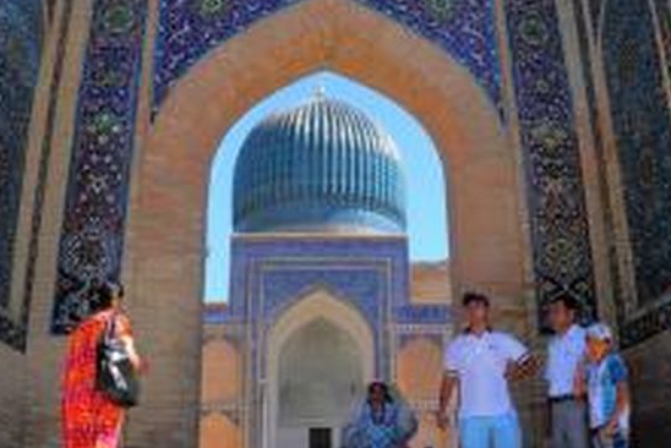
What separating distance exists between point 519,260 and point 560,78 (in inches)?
53.5

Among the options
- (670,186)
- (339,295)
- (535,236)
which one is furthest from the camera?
(339,295)

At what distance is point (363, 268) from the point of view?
20.7m

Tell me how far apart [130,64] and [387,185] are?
629 inches

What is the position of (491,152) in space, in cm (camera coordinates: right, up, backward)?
(108, 49, -690)

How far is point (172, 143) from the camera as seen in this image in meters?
6.87

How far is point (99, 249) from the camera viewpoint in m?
6.46

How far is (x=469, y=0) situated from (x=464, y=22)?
192mm

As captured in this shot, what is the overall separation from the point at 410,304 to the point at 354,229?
2.10 metres

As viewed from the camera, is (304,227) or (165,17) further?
(304,227)

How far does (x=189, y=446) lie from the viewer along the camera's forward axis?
6.22 meters

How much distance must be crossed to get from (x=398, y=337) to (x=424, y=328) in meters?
0.58

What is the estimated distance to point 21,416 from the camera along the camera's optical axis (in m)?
5.97

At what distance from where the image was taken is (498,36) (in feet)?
23.6

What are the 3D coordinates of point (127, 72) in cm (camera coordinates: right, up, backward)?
(-143, 104, -694)

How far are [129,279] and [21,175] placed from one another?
3.06 feet

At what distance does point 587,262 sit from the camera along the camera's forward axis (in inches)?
256

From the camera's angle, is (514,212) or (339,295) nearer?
(514,212)

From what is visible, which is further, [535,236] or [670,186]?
[535,236]

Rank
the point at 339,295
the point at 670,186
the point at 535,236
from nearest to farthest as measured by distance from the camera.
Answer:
the point at 670,186
the point at 535,236
the point at 339,295

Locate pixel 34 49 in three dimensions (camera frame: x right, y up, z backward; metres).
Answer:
(-1.94, 1.13, -6.50)

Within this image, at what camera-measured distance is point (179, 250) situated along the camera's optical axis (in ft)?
21.8

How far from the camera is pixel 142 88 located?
22.9 ft
